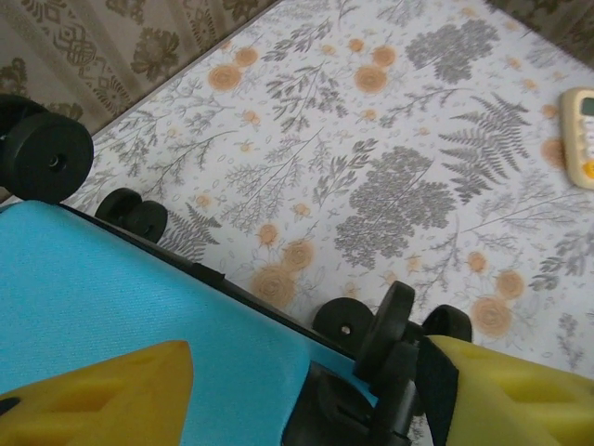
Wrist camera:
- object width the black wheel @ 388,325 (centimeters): 1.6
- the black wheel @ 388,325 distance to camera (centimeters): 17.6
